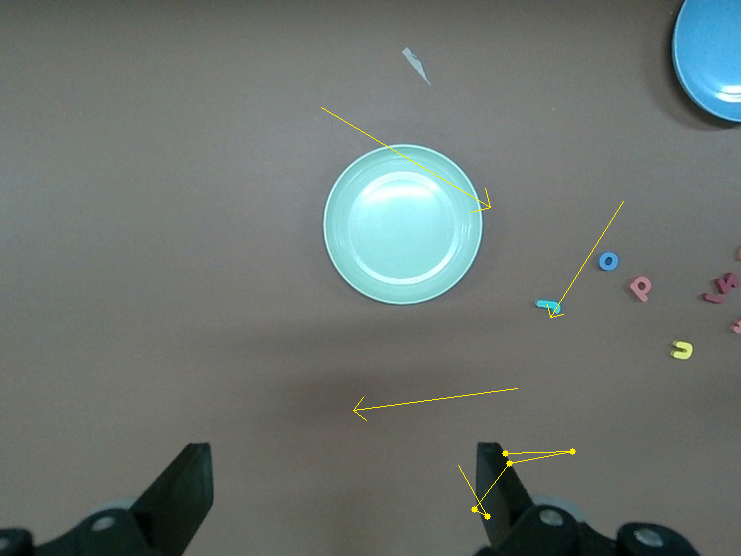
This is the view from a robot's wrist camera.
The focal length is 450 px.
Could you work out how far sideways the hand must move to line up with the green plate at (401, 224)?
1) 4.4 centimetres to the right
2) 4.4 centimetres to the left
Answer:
1
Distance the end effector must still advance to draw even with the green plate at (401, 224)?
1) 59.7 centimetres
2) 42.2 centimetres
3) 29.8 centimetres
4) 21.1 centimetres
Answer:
2
